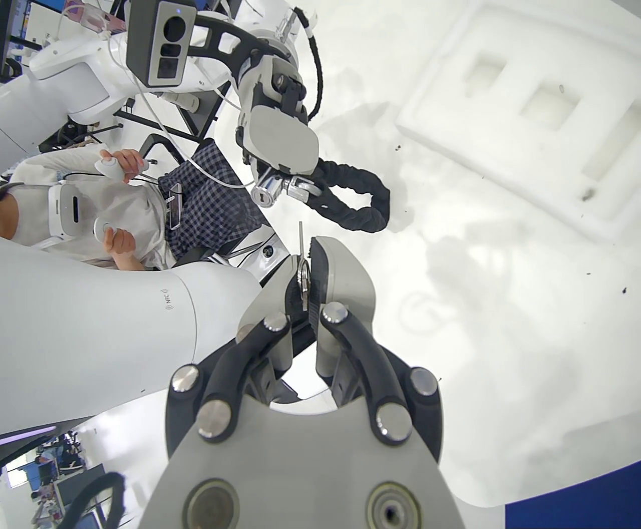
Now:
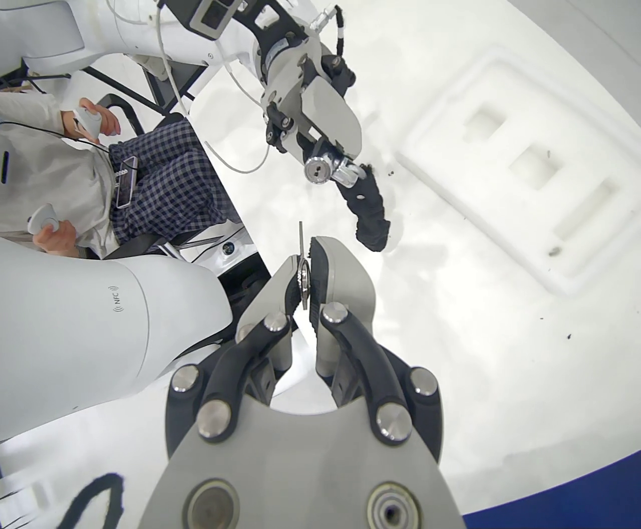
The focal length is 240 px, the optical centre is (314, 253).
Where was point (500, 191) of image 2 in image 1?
[513, 140]
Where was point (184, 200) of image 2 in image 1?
[222, 213]
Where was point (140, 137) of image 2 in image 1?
[181, 165]
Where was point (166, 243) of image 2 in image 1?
[214, 254]
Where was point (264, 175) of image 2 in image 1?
hidden
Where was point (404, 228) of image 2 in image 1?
[418, 200]
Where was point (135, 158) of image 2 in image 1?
[179, 184]
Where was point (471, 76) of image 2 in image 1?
[462, 28]
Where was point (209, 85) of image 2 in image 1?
[225, 107]
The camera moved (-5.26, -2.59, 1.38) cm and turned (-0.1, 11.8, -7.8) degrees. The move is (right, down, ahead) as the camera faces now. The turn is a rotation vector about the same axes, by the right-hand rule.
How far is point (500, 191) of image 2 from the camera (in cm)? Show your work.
Match in image 1: (513, 140)
Lens distortion: too large to triangulate
Depth by eye ≈ 32.0 cm
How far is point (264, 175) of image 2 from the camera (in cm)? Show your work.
Match in image 1: hidden, so can't triangulate
Depth by eye ≈ 49.7 cm
